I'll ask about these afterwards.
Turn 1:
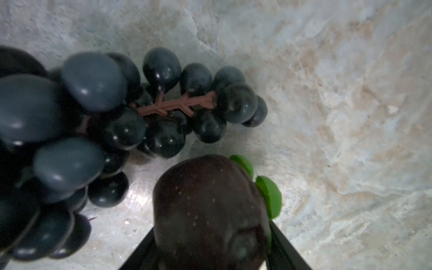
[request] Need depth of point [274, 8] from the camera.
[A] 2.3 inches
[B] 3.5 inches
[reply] B
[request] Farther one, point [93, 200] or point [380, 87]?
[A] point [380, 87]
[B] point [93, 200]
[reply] A
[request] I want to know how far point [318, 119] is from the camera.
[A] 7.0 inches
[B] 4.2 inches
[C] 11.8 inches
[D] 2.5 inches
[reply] B
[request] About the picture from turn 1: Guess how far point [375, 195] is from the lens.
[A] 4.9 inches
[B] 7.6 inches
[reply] A
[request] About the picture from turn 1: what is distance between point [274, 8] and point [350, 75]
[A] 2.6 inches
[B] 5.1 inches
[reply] A
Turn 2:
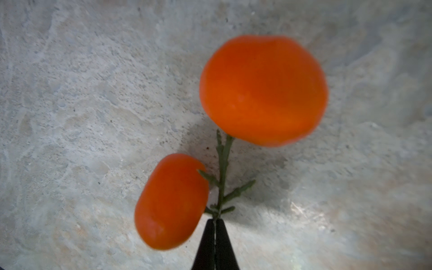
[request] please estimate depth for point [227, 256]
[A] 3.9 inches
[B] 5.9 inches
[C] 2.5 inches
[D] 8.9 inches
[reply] C
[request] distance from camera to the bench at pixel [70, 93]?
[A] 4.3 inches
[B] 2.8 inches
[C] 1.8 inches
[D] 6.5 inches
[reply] A
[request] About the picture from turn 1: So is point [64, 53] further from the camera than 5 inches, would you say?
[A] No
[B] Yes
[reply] A
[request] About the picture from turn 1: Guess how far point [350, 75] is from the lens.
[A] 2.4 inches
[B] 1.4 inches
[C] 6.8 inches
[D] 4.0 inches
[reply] D
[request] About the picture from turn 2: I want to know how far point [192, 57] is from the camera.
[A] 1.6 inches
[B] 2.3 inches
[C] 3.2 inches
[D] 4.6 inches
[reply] C
